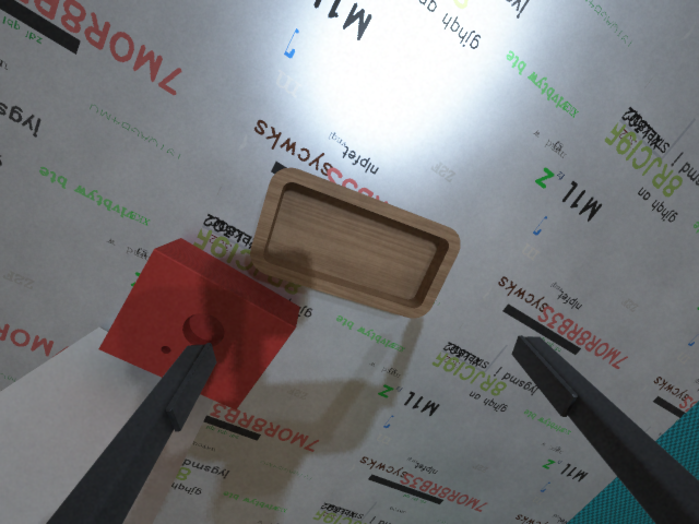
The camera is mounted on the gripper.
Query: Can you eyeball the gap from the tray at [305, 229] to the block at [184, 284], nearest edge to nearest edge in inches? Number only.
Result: 0.5
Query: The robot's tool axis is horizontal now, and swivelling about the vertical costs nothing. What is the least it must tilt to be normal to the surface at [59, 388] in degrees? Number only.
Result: 0
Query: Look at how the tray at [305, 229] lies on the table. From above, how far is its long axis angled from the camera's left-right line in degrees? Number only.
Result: 21
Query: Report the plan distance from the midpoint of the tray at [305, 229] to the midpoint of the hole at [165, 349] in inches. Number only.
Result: 4.3
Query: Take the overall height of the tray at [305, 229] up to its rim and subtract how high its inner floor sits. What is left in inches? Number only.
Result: 0.4
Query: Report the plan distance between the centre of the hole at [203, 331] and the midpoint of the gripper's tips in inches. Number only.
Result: 3.0
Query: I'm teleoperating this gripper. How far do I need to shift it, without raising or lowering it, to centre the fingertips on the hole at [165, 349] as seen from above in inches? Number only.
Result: 3.8
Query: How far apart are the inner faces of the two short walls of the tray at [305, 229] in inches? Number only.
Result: 3.5
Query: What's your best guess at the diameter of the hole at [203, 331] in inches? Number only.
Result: 0.8
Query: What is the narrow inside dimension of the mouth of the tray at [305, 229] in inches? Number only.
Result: 1.6
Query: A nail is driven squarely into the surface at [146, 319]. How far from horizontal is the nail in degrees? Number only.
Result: 90
